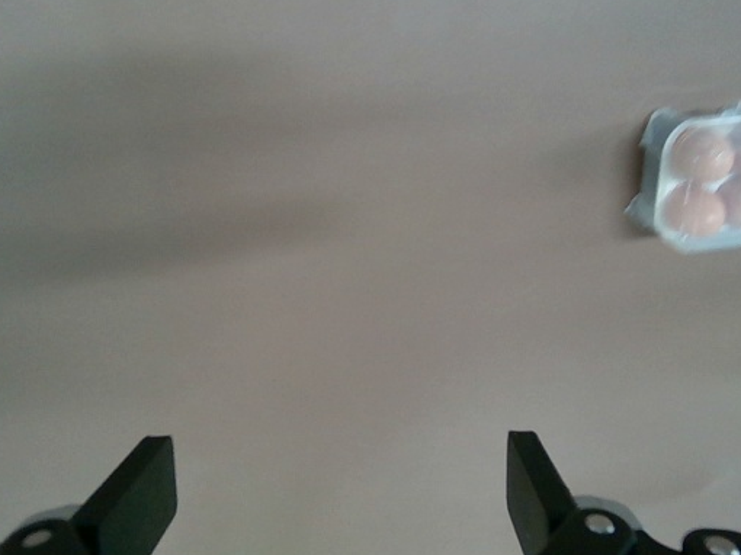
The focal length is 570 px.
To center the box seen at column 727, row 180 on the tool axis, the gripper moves 28.7 centimeters to the right and 7.8 centimeters up.
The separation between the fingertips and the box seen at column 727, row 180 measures 41.4 centimeters.
